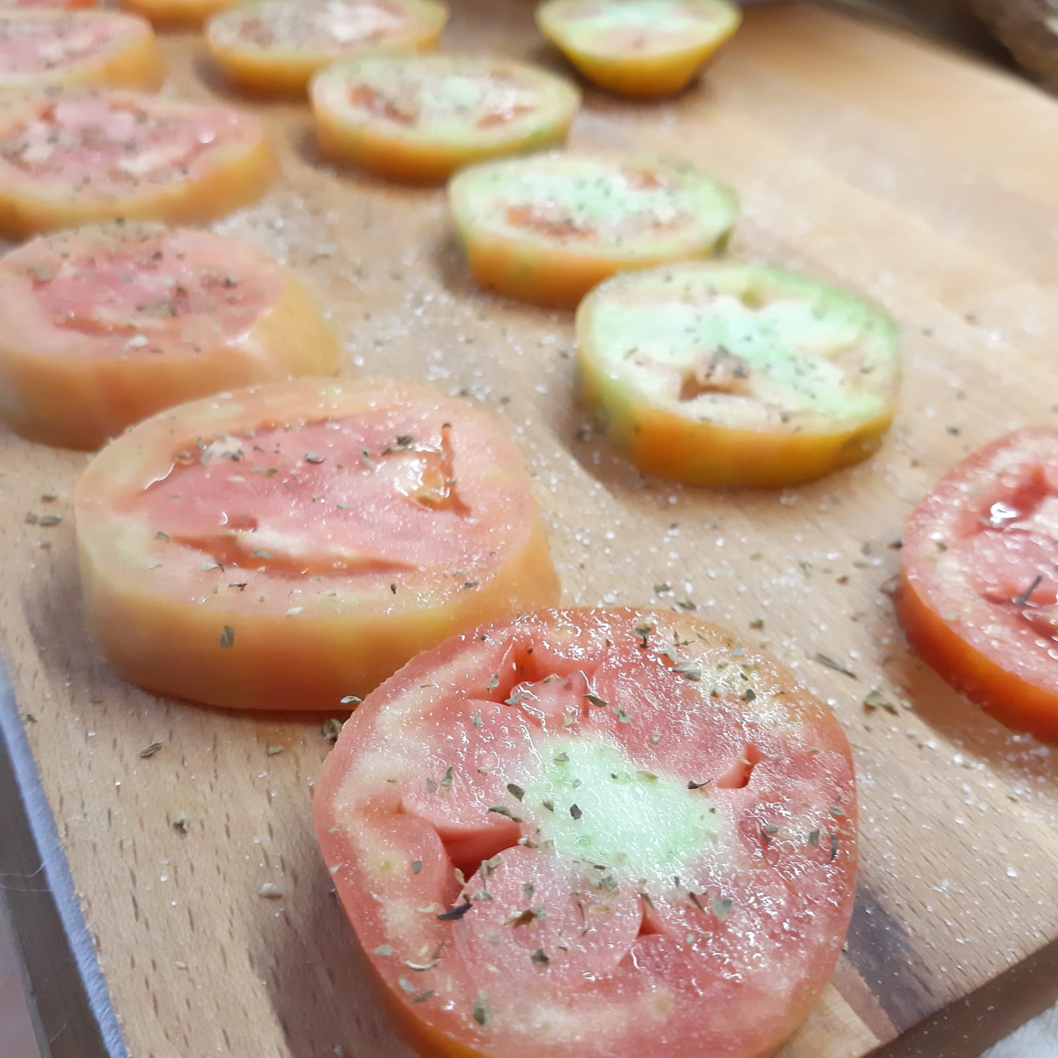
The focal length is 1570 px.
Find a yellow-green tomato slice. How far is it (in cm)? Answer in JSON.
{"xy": [735, 373], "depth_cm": 27.4}
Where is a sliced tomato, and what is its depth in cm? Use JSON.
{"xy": [305, 539], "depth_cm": 23.0}
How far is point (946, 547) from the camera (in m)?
0.242
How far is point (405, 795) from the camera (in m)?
0.199
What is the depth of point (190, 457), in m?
0.243
